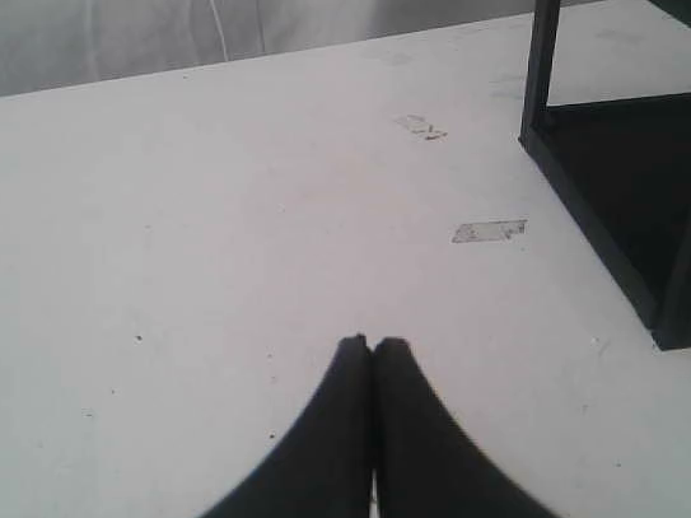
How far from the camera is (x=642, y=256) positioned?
1.183ft

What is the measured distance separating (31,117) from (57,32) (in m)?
0.168

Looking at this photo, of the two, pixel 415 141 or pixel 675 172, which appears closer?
pixel 675 172

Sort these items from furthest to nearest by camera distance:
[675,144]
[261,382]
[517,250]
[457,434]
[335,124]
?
[335,124], [675,144], [517,250], [261,382], [457,434]

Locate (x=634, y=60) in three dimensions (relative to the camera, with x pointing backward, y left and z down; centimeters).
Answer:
(-62.5, -29.5, -20.3)

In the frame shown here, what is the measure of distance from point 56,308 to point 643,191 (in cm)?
38.0

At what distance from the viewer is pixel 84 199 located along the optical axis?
0.483m

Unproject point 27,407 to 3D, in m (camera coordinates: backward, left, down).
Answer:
(-0.325, 0.158, 0.073)

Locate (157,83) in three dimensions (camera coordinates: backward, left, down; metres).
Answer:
(-0.656, 0.198, -0.185)

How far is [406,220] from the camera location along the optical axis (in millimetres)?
431

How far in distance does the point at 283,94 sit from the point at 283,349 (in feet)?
1.130

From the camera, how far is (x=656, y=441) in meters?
0.281

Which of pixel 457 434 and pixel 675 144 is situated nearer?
pixel 457 434

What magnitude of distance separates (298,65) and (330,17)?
150 millimetres

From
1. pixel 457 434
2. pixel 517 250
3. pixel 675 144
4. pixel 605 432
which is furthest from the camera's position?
pixel 675 144

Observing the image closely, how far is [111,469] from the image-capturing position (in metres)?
0.294

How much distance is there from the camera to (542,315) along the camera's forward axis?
1.145 ft

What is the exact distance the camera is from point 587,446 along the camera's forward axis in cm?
28.2

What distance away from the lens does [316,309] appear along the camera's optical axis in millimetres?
366

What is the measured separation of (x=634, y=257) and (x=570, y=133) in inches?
6.29

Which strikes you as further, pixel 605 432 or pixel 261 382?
pixel 261 382

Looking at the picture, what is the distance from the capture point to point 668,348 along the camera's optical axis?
32.1cm

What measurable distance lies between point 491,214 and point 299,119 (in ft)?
0.729
